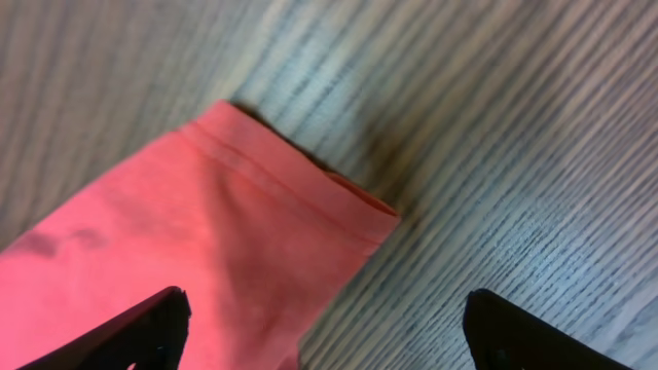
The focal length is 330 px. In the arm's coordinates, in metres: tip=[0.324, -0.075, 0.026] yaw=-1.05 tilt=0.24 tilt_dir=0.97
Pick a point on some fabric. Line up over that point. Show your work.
Fabric: pixel (216, 217)
Spot straight below the gripper: (335, 255)
Error right in the image ≈ -0.048 m
Error up in the image ≈ 0.013 m
Image right, in the arm's axes = (cos(yaw), sin(yaw)) = (cos(-1.05), sin(-1.05)) = (0.498, -0.867)
Image up, in the arm's axes = (-sin(yaw), cos(yaw)) = (0.867, 0.498)
Move = error right · image right + error up · image up = -0.048 · (0.498, -0.867) + 0.013 · (0.867, 0.498) = (-0.013, 0.048) m
New position = tip + move = (0.324, -0.075) + (-0.013, 0.048) = (0.311, -0.027) m
Length of the move = √((-0.013)² + 0.048²) = 0.050 m
Lined up before the move (within 0.02 m)? 0.050 ≥ 0.02, so no
